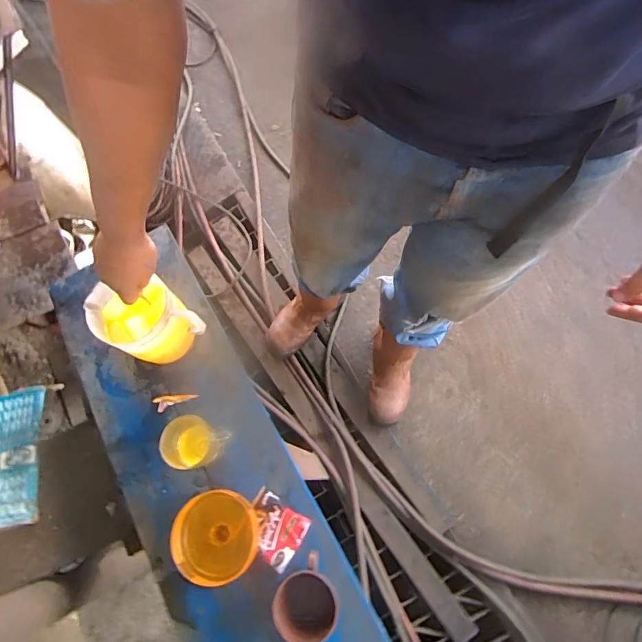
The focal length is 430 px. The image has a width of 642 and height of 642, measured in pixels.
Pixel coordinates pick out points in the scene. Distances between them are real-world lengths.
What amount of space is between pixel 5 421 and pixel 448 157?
0.980m

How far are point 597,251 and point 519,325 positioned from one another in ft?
1.361

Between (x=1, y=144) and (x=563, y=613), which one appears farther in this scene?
(x=1, y=144)

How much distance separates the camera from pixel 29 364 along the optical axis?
1.391 m

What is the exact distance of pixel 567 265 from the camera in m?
1.382

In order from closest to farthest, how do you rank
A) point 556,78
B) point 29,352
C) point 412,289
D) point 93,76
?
1. point 556,78
2. point 93,76
3. point 412,289
4. point 29,352

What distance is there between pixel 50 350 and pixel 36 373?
0.081 meters

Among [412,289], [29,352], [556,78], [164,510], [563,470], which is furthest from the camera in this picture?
[29,352]

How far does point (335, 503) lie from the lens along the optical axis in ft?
3.808

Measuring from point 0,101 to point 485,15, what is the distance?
1465 mm

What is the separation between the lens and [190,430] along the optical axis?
686mm

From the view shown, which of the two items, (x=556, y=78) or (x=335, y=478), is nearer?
(x=556, y=78)

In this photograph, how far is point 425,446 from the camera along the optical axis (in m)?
1.192

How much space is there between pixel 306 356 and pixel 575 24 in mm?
1106

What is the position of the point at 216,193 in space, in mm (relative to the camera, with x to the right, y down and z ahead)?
(-367, -449, 1528)

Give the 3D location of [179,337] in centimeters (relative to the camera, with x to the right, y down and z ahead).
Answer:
(-24.1, 2.7, 73.6)

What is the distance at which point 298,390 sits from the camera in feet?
4.173

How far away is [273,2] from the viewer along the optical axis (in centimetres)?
193.4

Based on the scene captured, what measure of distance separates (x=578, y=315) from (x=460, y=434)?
52.8 cm

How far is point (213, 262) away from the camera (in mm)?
1436

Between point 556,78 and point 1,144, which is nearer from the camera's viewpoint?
point 556,78

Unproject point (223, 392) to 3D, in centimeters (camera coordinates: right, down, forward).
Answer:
(-17.3, 12.6, 77.0)

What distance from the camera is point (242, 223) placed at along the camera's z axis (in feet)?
4.828
